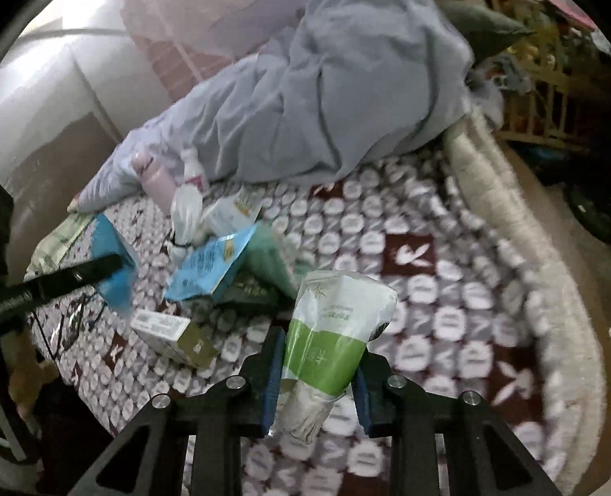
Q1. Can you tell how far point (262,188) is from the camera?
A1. approx. 42.5 centimetres

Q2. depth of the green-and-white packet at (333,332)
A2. approx. 9.0 centimetres

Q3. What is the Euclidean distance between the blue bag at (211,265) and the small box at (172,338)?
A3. approx. 7.6 centimetres

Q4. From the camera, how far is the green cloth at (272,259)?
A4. approx. 22.3 centimetres

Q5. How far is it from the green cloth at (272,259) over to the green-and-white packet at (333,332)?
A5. approx. 14.0 centimetres

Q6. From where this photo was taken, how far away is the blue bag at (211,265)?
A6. approx. 21.3 centimetres

